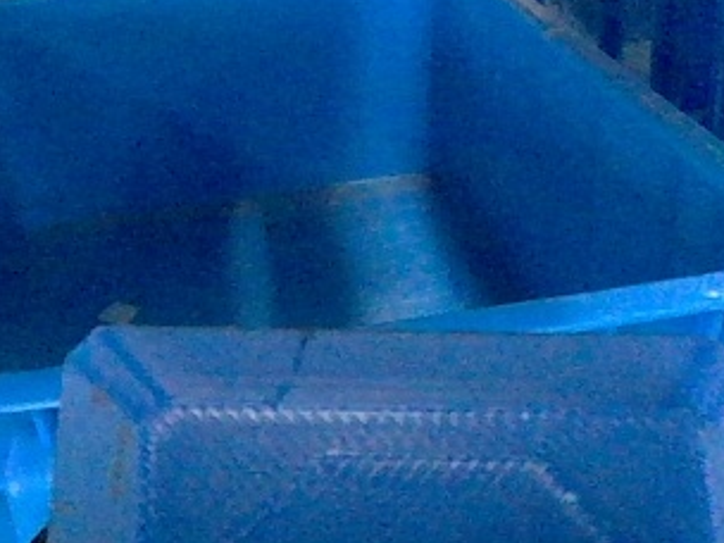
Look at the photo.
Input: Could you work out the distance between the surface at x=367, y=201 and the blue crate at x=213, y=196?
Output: I get 10.6 centimetres.
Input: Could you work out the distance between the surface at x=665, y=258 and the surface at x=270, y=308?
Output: I get 27.5 centimetres.
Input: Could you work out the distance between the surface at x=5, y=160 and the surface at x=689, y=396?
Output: I get 60.4 centimetres.
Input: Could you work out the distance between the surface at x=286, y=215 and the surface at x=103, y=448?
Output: I get 57.8 centimetres.
